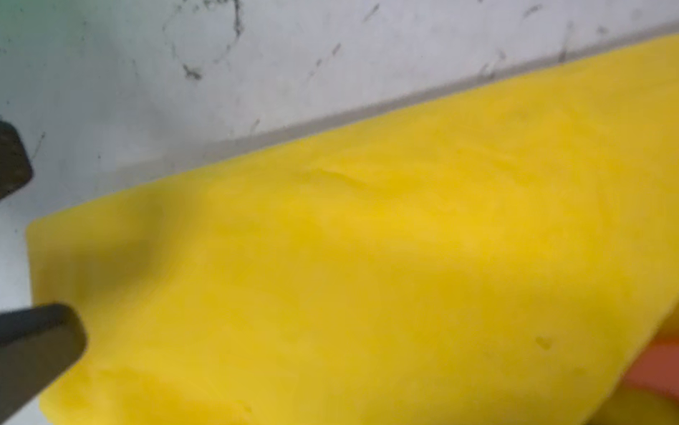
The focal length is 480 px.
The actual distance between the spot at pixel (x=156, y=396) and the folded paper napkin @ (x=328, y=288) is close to 52 mm.
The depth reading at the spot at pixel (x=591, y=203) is 71 mm.
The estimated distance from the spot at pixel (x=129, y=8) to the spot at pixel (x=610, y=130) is 118 mm.
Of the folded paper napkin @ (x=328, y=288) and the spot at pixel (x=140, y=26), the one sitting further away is the spot at pixel (x=140, y=26).
